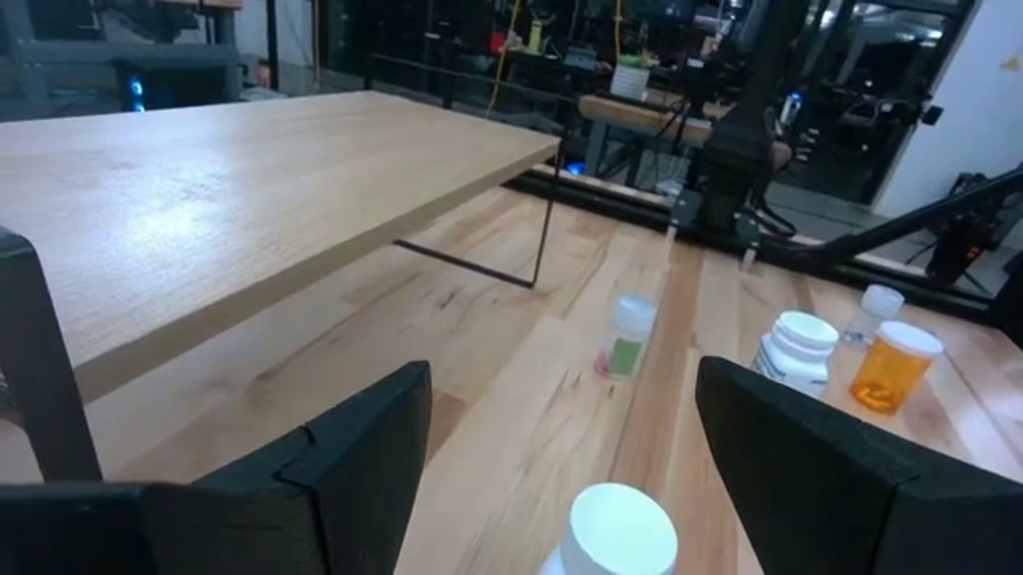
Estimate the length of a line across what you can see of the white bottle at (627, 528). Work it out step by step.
Real size ≈ 4.0 cm
Endpoints: (565, 528), (673, 528)
Size in pixels = 673 − 565 = 108 px
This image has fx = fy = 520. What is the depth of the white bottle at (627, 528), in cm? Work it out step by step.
Distance from the camera = focal length × real size / size in pixels = 520 × 4.0 / 108 = 19.3 cm
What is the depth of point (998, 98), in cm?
313.6
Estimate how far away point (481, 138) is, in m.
0.39
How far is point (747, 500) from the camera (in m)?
0.09
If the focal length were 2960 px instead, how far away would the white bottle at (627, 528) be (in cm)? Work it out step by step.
Distance from the camera = focal length × real size / size in pixels = 2960 × 4.0 / 108 = 109.6 cm
